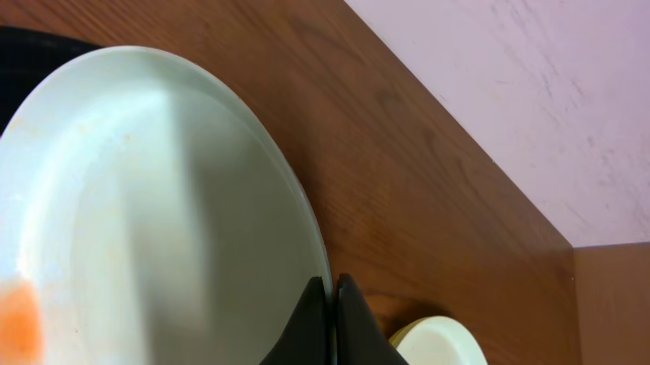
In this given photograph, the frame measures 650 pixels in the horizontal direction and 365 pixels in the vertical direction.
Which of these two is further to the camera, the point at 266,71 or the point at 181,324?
the point at 266,71

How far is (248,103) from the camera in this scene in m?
0.297

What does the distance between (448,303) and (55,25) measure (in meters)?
0.444

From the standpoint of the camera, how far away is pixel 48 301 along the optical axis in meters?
0.141

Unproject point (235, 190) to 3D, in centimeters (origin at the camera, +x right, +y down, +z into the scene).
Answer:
(-3.5, 0.4, 13.3)

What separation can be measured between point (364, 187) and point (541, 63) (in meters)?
0.282

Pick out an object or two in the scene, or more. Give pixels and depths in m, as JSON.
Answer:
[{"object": "plate", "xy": [153, 204], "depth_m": 0.143}, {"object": "pale wall", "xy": [528, 92], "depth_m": 0.446}]

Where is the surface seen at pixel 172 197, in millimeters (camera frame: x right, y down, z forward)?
(-64, 7, 141)

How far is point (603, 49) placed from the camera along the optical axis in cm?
37.5

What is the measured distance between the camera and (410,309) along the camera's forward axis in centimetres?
34.6

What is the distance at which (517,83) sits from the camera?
440 mm

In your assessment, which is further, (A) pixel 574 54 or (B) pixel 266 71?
(A) pixel 574 54

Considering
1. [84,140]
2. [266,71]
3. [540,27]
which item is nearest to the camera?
[84,140]

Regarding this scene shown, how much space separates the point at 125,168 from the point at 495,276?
0.480 meters

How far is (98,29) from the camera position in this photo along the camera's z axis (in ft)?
0.778

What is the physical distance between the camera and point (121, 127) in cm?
14.4

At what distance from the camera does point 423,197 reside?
41.3cm

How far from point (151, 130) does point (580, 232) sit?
30.13 inches
